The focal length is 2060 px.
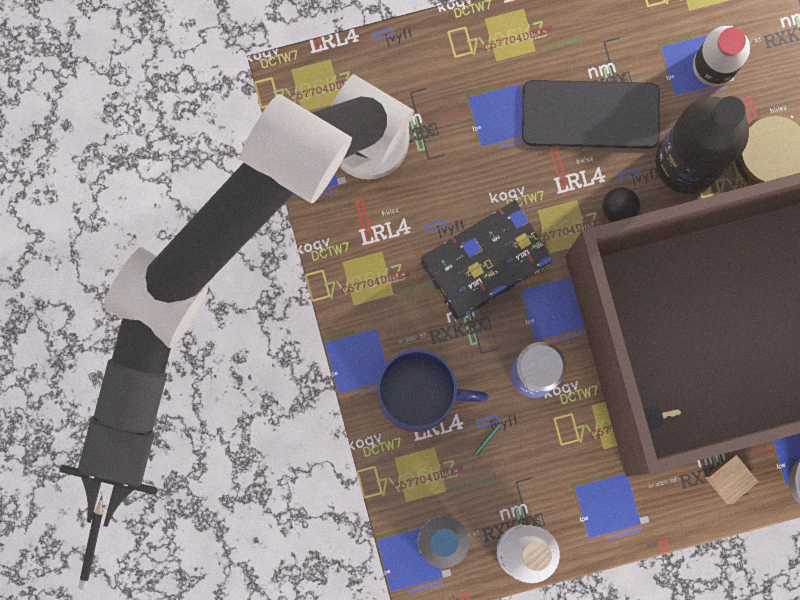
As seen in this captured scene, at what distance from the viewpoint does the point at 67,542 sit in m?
2.962

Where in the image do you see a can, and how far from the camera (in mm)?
[538, 369], 2207 mm

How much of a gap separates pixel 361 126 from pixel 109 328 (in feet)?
3.400

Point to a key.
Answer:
(657, 416)

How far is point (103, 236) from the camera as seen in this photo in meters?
3.007

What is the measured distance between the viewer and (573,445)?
2333 mm

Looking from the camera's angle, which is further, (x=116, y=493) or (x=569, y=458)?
(x=569, y=458)

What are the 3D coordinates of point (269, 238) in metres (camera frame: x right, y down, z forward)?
(-0.190, -0.090, 3.007)

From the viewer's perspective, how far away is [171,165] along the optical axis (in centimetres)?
301.8

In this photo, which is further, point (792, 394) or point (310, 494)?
point (310, 494)

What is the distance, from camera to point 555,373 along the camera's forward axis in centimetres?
220.7

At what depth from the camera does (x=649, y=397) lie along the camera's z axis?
233.5cm

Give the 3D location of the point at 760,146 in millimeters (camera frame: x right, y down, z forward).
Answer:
(408, -174, 2332)

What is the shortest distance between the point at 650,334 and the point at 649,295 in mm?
45

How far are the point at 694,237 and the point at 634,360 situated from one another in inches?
6.19

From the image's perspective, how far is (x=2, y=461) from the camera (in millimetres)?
2974

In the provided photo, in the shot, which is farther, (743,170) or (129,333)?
(743,170)

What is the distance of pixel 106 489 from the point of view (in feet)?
9.744

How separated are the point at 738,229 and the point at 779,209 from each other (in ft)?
0.173
